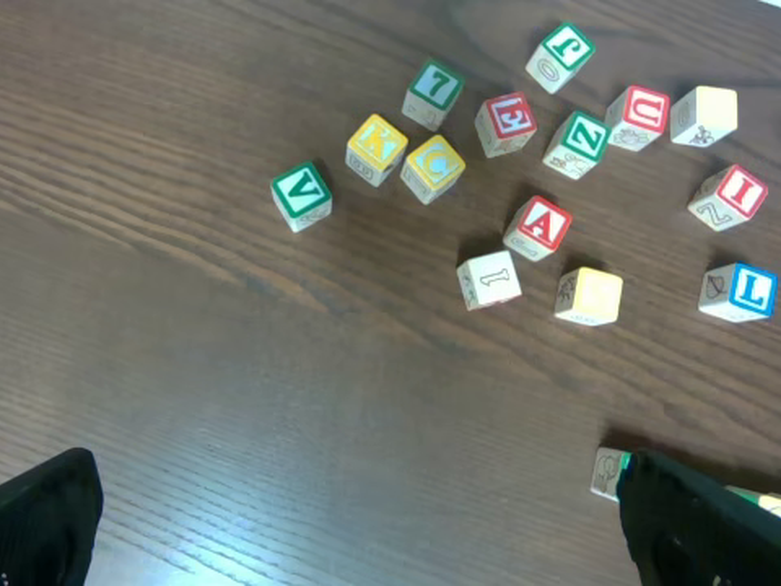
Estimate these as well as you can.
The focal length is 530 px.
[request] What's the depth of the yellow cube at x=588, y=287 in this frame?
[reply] Around 34.1 centimeters.
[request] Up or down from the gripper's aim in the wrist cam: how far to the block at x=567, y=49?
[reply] 6.3 centimeters up.
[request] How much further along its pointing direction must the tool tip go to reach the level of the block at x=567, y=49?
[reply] Around 33.8 centimeters.
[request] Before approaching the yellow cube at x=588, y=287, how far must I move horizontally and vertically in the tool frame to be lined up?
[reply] 15.0 centimeters to the right, 7.4 centimeters down.
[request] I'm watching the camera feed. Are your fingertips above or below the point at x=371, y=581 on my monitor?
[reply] Above.
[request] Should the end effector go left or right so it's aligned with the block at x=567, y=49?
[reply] Right.
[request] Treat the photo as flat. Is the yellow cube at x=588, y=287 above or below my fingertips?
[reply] Above.
